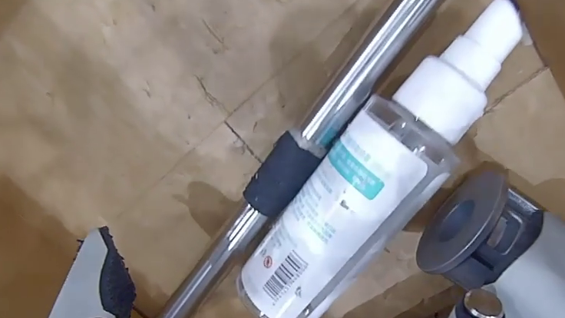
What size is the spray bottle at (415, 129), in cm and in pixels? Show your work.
Actual size ≈ 13.8 cm
Endpoints: (255, 312), (517, 15)
Size in the image = sqrt((517 - 255)^2 + (312 - 15)^2) = 396 px
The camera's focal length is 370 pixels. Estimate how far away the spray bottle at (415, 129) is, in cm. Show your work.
Depth = focal length * actual size / size in the image = 370 * 13.8 / 396 = 12.9 cm
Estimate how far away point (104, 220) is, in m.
0.174
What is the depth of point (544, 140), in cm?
14.5
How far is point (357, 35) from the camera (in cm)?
13.5
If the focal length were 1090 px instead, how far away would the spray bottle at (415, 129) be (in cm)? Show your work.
Depth = focal length * actual size / size in the image = 1090 * 13.8 / 396 = 38.0 cm
